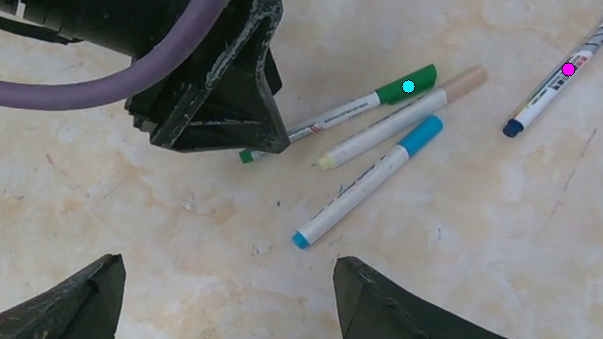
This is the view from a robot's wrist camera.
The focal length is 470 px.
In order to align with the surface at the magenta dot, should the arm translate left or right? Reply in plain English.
Right, that's it.
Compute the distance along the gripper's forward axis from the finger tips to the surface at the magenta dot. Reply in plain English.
Approximately 0.176 meters.
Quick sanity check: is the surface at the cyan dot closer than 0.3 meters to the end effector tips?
Yes
